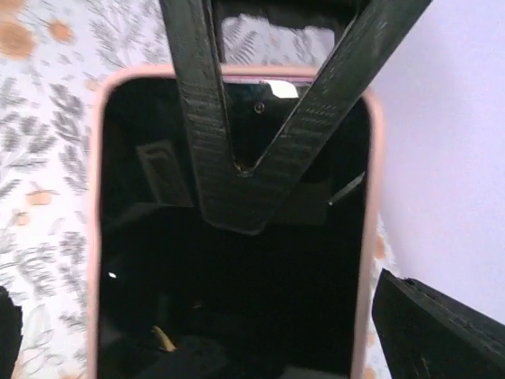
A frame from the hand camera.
Input: From the wrist camera view, how far is the phone located at (263,294) from the fingertips in centimetres?
Output: 1.7 cm
